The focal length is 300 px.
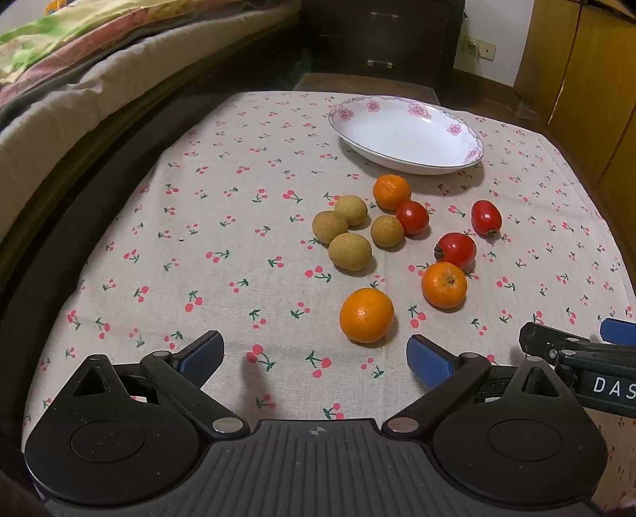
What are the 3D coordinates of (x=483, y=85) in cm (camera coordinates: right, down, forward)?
(83.9, -91.9, 110.9)

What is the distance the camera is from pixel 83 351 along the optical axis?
167 millimetres

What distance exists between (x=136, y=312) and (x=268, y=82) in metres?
0.668

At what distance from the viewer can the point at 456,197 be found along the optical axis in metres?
0.277

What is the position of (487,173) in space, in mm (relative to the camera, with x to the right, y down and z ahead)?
(209, -117, 309)

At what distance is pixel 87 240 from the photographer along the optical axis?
0.217 meters

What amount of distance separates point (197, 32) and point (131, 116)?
17.6 cm

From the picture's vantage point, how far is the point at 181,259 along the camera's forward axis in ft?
0.727

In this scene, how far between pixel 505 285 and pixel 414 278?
0.085 metres

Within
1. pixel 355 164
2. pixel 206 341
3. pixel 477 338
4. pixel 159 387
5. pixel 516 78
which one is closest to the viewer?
pixel 159 387

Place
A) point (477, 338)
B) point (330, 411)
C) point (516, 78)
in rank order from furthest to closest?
point (516, 78), point (477, 338), point (330, 411)

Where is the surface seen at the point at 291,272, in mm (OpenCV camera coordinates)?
(-18, 3, 220)

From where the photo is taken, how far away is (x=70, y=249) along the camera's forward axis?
196 mm

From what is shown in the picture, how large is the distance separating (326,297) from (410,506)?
0.172 metres

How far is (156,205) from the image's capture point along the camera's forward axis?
0.248 metres

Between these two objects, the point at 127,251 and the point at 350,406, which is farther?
the point at 127,251

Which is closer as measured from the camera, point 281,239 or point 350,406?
point 350,406

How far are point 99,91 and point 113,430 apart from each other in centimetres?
29.1

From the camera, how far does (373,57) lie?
874 mm

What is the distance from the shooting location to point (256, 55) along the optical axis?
0.529 meters

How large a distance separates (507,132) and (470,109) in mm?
885

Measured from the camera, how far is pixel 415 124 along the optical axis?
353mm
